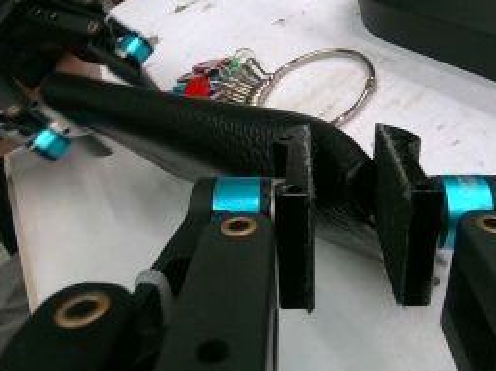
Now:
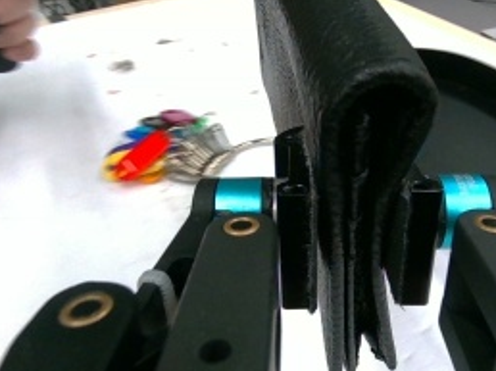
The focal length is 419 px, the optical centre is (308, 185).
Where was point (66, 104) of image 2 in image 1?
hidden
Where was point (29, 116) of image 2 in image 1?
hidden
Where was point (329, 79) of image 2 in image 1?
moved
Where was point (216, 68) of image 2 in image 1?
[237, 13]
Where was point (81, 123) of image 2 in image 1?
hidden
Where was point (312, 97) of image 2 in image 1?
moved
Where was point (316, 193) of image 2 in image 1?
on the gripper
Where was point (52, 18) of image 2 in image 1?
hidden
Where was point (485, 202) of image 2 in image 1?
on the gripper
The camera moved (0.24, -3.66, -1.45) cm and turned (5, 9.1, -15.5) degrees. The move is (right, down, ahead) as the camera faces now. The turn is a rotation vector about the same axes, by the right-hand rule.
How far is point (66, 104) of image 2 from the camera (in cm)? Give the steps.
In image 1: hidden, so can't triangulate
Depth by eye ≈ 38.6 cm
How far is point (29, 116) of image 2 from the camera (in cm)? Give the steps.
In image 1: hidden, so can't triangulate
Depth by eye ≈ 37.2 cm
